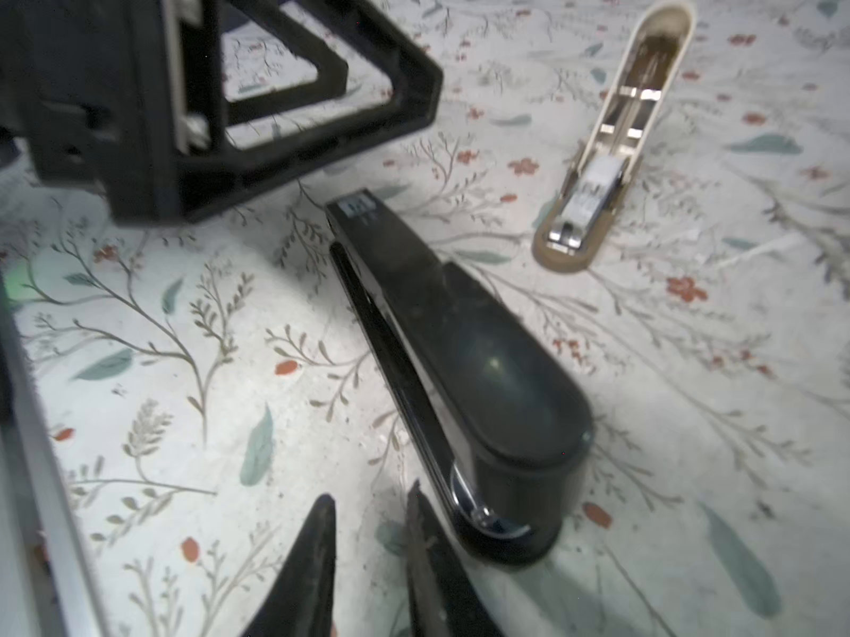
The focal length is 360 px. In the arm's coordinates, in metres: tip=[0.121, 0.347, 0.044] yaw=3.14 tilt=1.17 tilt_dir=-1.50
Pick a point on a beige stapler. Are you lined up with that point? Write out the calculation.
Beige stapler: pixel (573, 229)
Spot straight below the gripper: (385, 538)
Gap right in the picture ≈ 0.092 m
Gap up in the picture ≈ 0.105 m
Picture right, in the arm's axes = (cos(yaw), sin(yaw)) = (cos(3.14), sin(3.14)) = (-1.000, 0.002)
Picture up, in the arm's axes = (-sin(yaw), cos(yaw)) = (-0.002, -1.000)
Move = gap right × picture right + gap up × picture up = 0.092 × (-1.000, 0.002) + 0.105 × (-0.002, -1.000) = (-0.092, -0.105) m
Target = tip + move = (0.121, 0.347) + (-0.092, -0.105) = (0.029, 0.242) m
Distance to move = √((-0.092)² + (-0.105)²) = 0.140 m
Lined up (within 0.02 m)? 0.140 ≥ 0.02, so no
